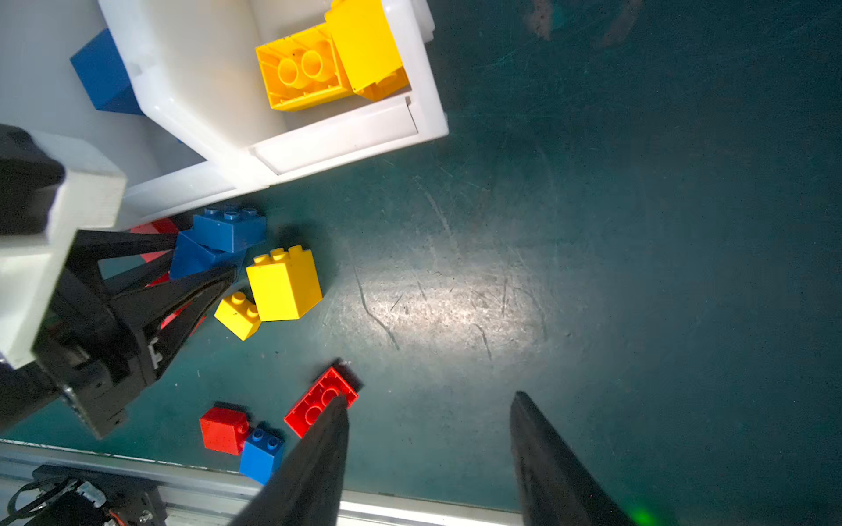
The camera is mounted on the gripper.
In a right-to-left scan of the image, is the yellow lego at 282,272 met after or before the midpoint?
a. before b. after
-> b
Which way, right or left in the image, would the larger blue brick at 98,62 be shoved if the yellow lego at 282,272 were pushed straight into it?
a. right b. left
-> b
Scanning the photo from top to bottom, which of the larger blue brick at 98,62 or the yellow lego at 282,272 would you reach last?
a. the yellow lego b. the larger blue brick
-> a
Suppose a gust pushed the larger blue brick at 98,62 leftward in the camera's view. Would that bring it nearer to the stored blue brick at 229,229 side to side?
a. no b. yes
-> a
